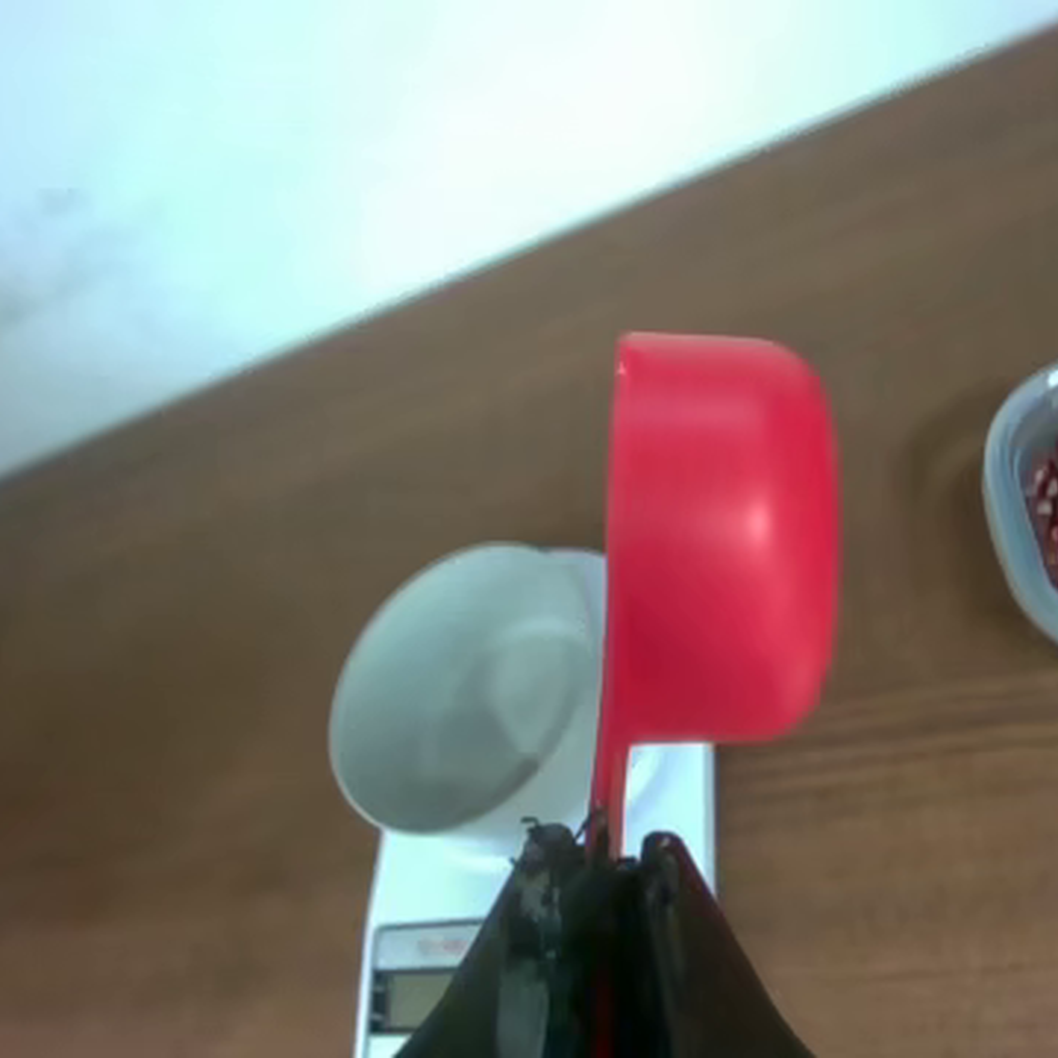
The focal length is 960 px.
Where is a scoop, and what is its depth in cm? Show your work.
Position in the image: (721, 468)
Endpoints: (608, 588), (834, 600)
Size in pixels = √((834 - 608)² + (600 - 588)²) = 226 px
Real size ≈ 2.4 cm
Distance from the camera = focal length × real size / size in pixels = 960 × 2.4 / 226 = 10.2 cm
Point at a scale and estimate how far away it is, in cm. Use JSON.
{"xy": [439, 880], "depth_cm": 39.6}
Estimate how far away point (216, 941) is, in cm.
46.3
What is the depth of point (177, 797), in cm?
53.0
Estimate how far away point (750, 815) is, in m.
0.375
